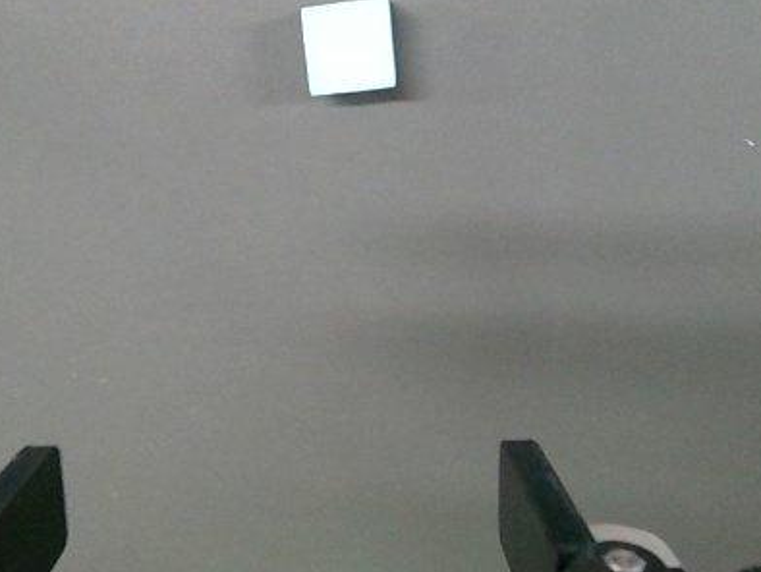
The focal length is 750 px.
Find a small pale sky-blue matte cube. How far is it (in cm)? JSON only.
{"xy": [350, 45], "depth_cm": 53.2}
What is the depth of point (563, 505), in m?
0.123
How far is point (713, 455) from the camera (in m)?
0.603
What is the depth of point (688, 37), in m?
0.533
